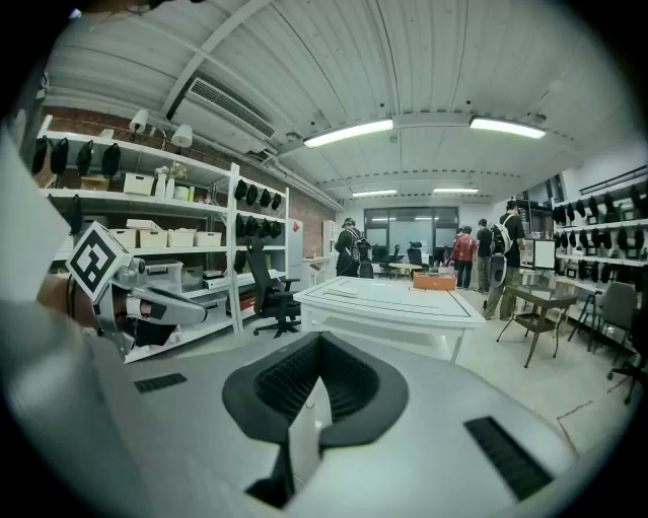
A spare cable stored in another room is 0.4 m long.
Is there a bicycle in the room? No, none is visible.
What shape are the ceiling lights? They are long, narrow rectangles.
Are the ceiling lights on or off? They are on.
What's the distance to the spot at pixel (415, 255) from the camera position? (Unit: meters) Roughly 3.01 meters.
The table located at (389, 299) — depth? (Unit: meters) Roughly 0.67 meters.
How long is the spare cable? 0.4 m
